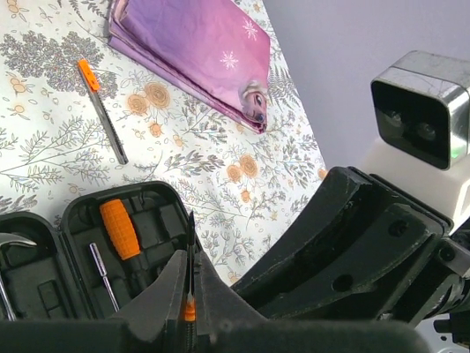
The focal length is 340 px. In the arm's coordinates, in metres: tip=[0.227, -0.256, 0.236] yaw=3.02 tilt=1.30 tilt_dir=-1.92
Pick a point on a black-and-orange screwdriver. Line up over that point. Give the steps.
Black-and-orange screwdriver: pixel (118, 224)
Spot straight below the gripper: (46, 297)
Gap right in the image ~ 0.059 m
Gap up in the image ~ 0.077 m
Image right, in the arm's axes = (cos(yaw), sin(yaw)) = (cos(3.02), sin(3.02)) = (-0.993, 0.121)
Image up, in the arm's axes = (-sin(yaw), cos(yaw)) = (-0.121, -0.993)
Move = gap right * image right + gap up * image up = 0.059 * (-0.993, 0.121) + 0.077 * (-0.121, -0.993) = (-0.068, -0.069) m
Goal = tip + move = (0.227, -0.256) + (-0.068, -0.069) = (0.159, -0.325) m
Length of the move = sqrt((-0.068)**2 + (-0.069)**2) = 0.097 m
Already lined up (within 0.02 m)? 0.097 >= 0.02, so no
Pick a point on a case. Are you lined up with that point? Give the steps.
Case: pixel (53, 281)
Spot straight below the gripper: (46, 297)
Gap right in the image ~ 0.004 m
Gap up in the image ~ 0.014 m
Image right, in the arm's axes = (cos(yaw), sin(yaw)) = (cos(3.02), sin(3.02)) = (-0.993, 0.121)
Image up, in the arm's axes = (-sin(yaw), cos(yaw)) = (-0.121, -0.993)
Move = gap right * image right + gap up * image up = 0.004 * (-0.993, 0.121) + 0.014 * (-0.121, -0.993) = (-0.006, -0.013) m
Goal = tip + move = (0.227, -0.256) + (-0.006, -0.013) = (0.221, -0.269) m
Length of the move = sqrt((-0.006)**2 + (-0.013)**2) = 0.014 m
Lined up (within 0.02 m)? 0.014 < 0.02, so yes
